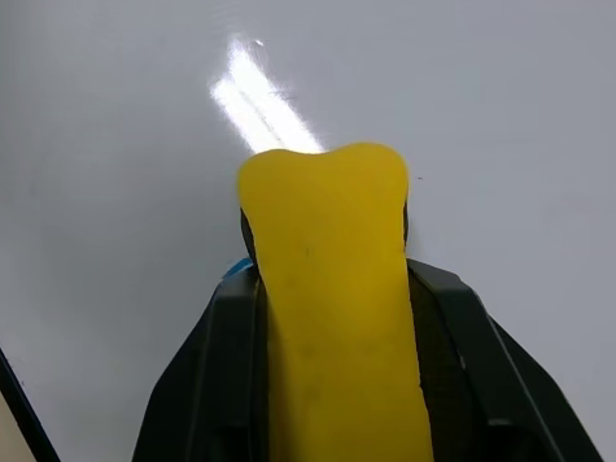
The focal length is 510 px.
**Question:** From the point at [204, 367], how far is the point at [459, 293]? Measure in m.
**Answer:** 0.040

**Question:** Does the gap between the lens and the point at [3, 435] exceed 0.079 meters?
**Answer:** yes

**Question:** What depth does the camera see the point at [204, 367] at? Measure in m.
**Answer:** 0.069

**Question:** Camera distance of the point at [340, 291]? Measure in m.
**Answer:** 0.089

**Question:** Relative to the camera, is the point at [571, 448] farther off than the point at [541, 273]?
**Answer:** no

